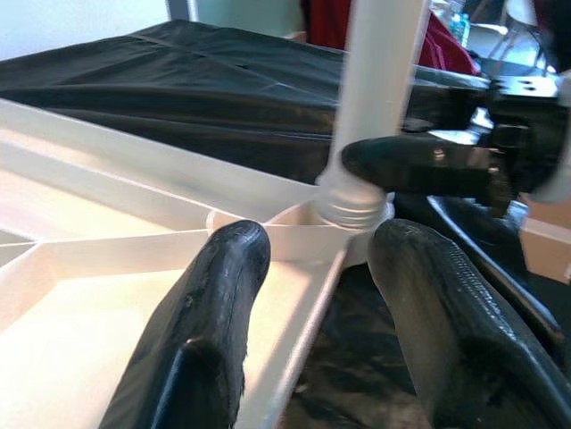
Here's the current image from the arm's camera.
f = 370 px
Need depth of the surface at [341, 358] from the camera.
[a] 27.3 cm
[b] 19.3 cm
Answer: [b]
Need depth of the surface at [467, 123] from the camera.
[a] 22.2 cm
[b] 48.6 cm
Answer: [a]
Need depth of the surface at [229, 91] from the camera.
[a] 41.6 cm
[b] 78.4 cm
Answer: [a]
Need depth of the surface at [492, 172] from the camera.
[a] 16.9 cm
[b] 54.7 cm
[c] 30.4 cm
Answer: [a]
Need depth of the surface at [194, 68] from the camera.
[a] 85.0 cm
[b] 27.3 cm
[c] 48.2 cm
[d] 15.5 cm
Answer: [c]
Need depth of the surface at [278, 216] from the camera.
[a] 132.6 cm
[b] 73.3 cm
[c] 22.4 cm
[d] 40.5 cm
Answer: [c]
